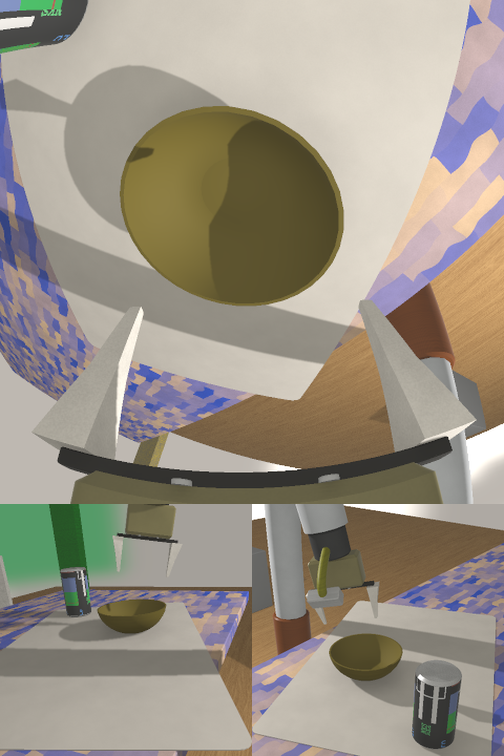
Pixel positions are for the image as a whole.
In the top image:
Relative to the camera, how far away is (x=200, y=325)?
320 mm

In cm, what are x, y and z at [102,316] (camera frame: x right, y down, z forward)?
(-21.2, 9.2, 35.8)

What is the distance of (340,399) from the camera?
1.956m

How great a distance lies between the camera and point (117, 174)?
213 mm

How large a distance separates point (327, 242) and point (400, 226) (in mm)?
72

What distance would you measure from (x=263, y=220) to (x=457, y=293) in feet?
4.538

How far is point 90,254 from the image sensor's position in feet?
0.920

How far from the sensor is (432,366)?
0.253 meters

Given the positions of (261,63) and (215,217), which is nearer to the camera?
(261,63)

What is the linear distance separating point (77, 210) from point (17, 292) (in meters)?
0.319

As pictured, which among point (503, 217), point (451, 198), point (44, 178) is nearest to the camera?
point (451, 198)

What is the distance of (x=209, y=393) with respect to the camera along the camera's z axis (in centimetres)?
45.1

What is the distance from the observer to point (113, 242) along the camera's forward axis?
0.261 m

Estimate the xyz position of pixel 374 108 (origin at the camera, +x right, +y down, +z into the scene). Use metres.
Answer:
(0.077, -0.090, 0.152)

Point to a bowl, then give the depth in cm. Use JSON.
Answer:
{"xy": [232, 206], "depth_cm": 21.0}

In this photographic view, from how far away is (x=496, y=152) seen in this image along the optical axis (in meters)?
0.145

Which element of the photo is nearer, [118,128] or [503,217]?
[118,128]

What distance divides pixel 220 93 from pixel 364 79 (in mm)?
91
